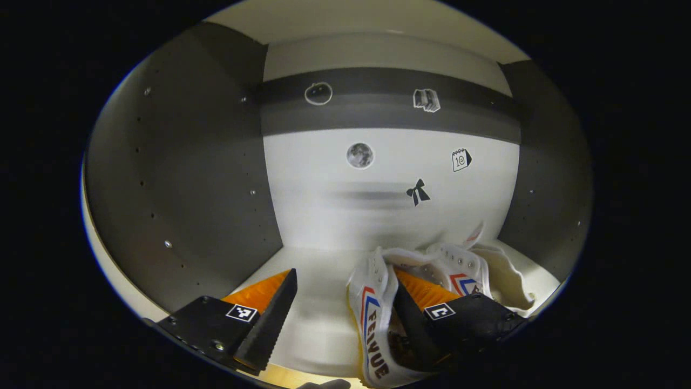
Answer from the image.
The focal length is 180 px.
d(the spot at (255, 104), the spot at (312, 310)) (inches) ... 14
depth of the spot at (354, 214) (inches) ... 12
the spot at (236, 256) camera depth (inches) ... 8
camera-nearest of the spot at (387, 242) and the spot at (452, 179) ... spot at (452, 179)
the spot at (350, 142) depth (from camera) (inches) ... 10
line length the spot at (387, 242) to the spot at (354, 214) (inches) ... 4
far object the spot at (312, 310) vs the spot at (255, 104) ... spot at (255, 104)
